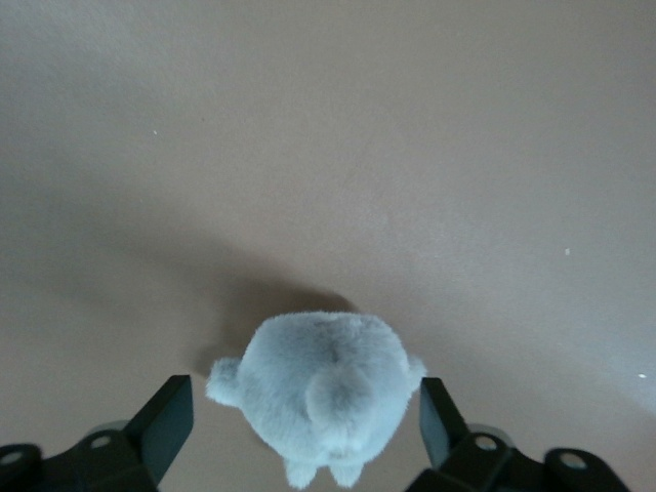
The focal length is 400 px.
The point at (593, 163) to the point at (217, 280), how far in inches? 9.7 inches
how far between the point at (538, 198) and the point at (443, 204)
Measure in inches. 2.6 inches
distance from camera to the point at (593, 163) in inches? 10.0 inches
From the camera's point of view, which is nearer: the point at (326, 305) or the point at (73, 74)? The point at (73, 74)
How far is the point at (326, 305) from the point at (380, 196) in inches? 2.8 inches
I want to know how far the point at (217, 280) is from the camera. Measure in inches. 8.7 inches
